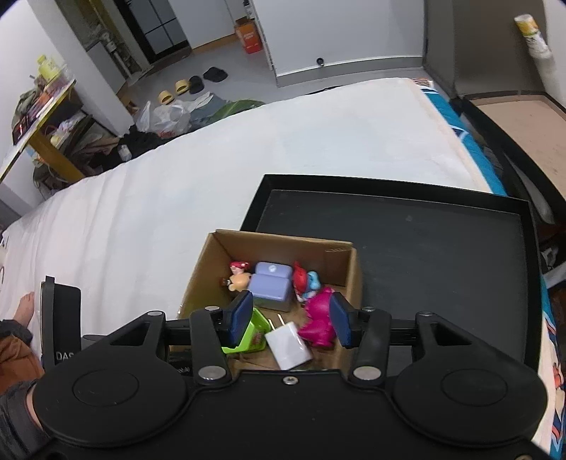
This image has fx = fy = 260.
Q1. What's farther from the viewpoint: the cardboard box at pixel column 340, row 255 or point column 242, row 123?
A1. point column 242, row 123

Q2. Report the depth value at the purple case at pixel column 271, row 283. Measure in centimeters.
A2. 28.4

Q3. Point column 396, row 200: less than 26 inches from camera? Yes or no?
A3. yes

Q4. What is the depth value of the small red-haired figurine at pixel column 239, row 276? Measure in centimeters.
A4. 29.7

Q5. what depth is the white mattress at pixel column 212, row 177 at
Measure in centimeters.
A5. 47.4

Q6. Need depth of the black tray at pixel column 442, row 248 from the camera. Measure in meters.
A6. 0.306

